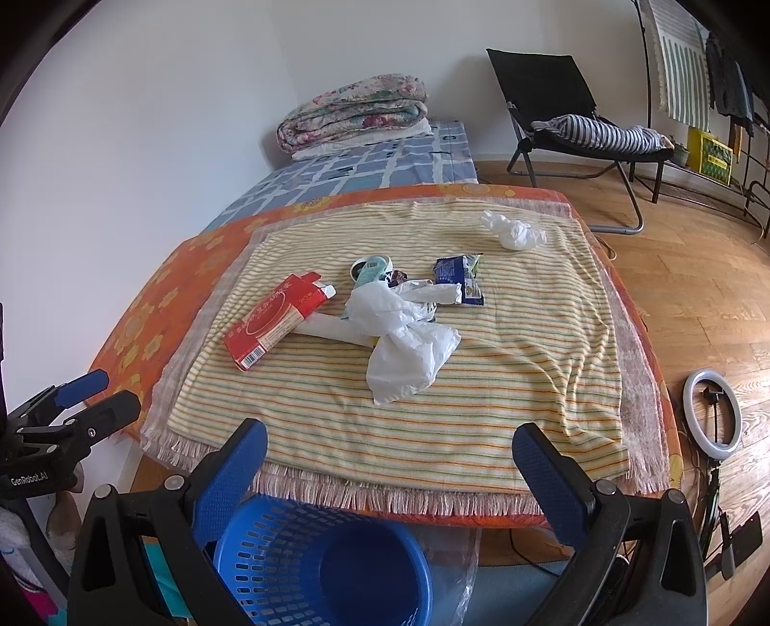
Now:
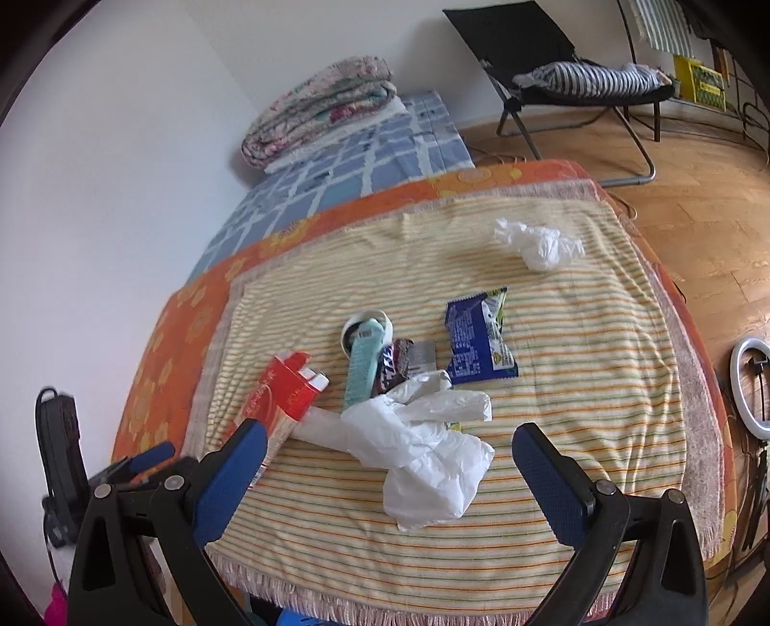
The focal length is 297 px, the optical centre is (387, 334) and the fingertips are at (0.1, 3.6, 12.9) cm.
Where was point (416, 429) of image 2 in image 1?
[407, 302]
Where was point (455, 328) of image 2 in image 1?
[440, 269]
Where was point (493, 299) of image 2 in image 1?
[472, 256]
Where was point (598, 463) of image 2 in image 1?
[543, 370]
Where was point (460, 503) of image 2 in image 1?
[431, 366]
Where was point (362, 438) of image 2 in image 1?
[364, 306]
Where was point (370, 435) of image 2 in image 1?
[372, 302]
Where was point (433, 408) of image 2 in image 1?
[420, 291]
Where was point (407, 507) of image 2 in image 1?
[387, 372]
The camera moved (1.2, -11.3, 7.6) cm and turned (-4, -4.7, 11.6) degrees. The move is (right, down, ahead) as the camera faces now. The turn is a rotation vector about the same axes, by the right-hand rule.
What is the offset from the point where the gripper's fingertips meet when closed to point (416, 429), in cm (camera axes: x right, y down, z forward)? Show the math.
Match in image 1: (407, 302)
Lens distortion: small
Without the rotation = (407, 302) rotated by (4, 4.7, -11.6) degrees = (423, 275)
Disparity in y = 275 − 429 = -154 px
Pixels from centre = 275 − 334 = -59 px
Depth = (focal length × move down − pixels from centre × move ahead) / disparity = (297 × (-11.3) − (-59) × 7.6) / (-154) = (-3356.1 − (-448.4)) / (-154) = -2907.7 / (-154) = 18.9 cm
Right of the camera ≈ 1.9 cm
Down from the camera ≈ 6.2 cm
Offset = (right, down, depth) − fingertips = (1.9, 6.2, 18.9) − (0.1, 3.6, 12.9) = (1.8, 2.6, 6.0) cm
Would closing now pinch that exact spot? no
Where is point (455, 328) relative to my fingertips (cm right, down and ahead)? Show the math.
Match in image 1: (440, 269)
Lens distortion: small
Without the rotation = (440, 269) rotated by (4, 4.7, -11.6) degrees = (450, 233)
Disparity in y = 233 − 328 = -95 px
Pixels from centre = 233 − 334 = -101 px
Depth = (focal length × move down − pixels from centre × move ahead) / disparity = (297 × (-11.3) − (-101) × 7.6) / (-95) = (-3356.1 − (-767.6)) / (-95) = -2588.5 / (-95) = 27.2 cm
Right of the camera = (x − centre x) × depth / focal length = (455 − 387) × 27.2 / 297 = 6.2 cm
Down from the camera = (y − centre y) × depth / focal length = (328 − 334) × 27.2 / 297 = -0.5 cm
Offset = (right, down, depth) − fingertips = (6.2, -0.5, 27.2) − (0.1, 3.6, 12.9) = (6.1, -4.1, 14.3) cm
Would closing now pinch that exact spot? no
